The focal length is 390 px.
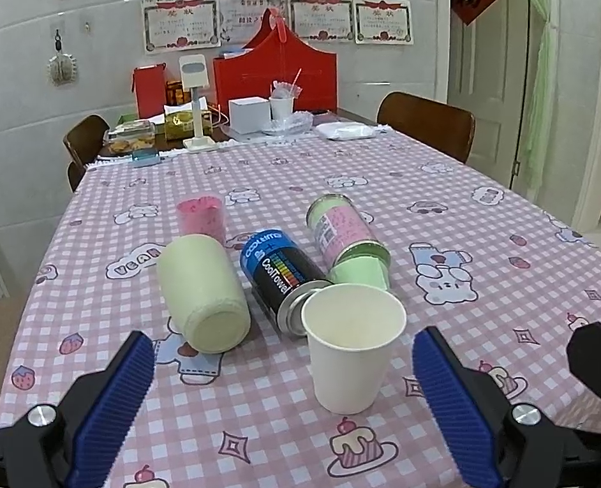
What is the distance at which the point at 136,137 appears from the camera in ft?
3.136

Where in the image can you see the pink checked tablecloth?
(279, 474)

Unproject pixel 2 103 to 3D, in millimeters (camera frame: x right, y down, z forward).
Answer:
(-1092, -512, 1067)

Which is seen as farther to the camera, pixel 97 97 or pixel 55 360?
pixel 97 97

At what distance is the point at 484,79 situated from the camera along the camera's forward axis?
7.215ft

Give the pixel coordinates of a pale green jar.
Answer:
(203, 292)

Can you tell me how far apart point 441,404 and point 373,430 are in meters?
0.213

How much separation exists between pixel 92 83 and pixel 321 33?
0.891 m

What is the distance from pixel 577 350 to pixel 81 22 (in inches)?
59.56

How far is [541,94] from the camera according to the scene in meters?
1.921

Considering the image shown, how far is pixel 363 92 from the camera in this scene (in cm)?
156.0

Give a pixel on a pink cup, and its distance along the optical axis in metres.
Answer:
[200,217], 0.467 metres

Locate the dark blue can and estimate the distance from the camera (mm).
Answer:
(280, 274), 359 mm

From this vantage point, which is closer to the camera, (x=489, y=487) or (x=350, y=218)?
(x=489, y=487)

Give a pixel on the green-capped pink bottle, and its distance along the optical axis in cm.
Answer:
(347, 239), 40.9 cm

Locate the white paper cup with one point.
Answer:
[352, 346]

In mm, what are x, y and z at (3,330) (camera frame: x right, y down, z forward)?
(-727, 221, 748)

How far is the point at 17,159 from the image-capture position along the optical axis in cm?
118.5

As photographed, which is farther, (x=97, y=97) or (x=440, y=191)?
(x=97, y=97)

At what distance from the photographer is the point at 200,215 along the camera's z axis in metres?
0.467

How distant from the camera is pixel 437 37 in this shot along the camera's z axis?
60.80 inches

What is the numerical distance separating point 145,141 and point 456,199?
785 millimetres

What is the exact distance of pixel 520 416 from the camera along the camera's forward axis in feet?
0.228
